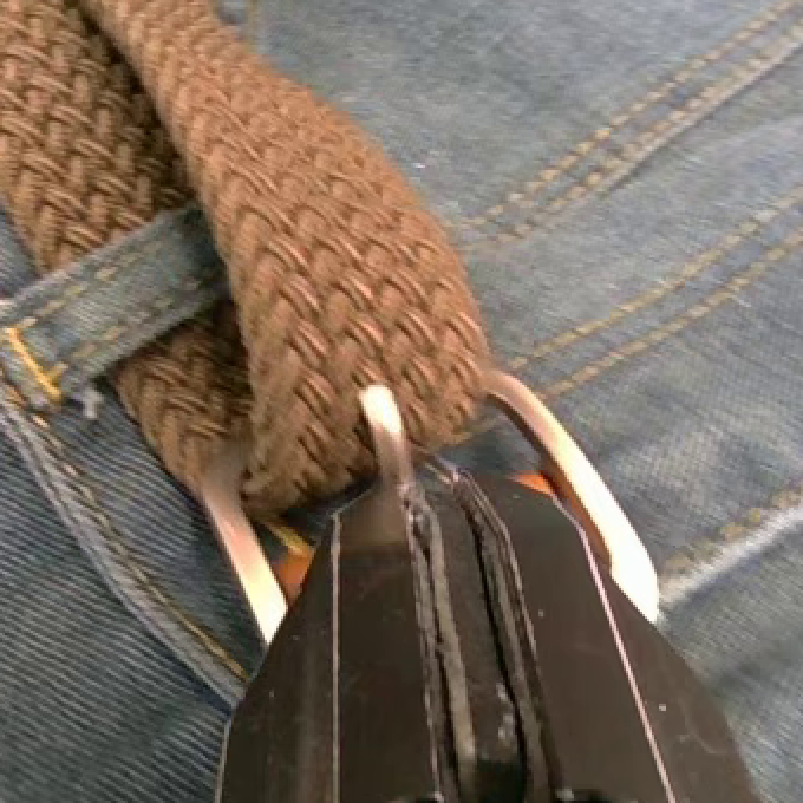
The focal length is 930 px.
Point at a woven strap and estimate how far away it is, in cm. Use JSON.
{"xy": [348, 282], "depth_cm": 9.8}
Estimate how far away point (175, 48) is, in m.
0.112
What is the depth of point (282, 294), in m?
0.096
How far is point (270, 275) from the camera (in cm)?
9.6
